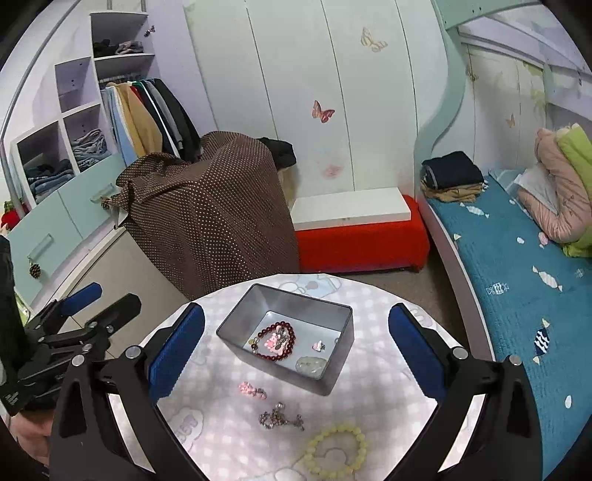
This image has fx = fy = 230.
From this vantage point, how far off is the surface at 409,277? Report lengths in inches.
46.5 in
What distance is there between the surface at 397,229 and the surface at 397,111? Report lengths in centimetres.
63.8 cm
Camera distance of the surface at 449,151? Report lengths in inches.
40.7 in
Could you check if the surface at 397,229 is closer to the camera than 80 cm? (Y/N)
N
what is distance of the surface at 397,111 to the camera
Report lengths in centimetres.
99.6 cm
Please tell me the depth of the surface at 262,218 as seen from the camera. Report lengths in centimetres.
88.4 cm
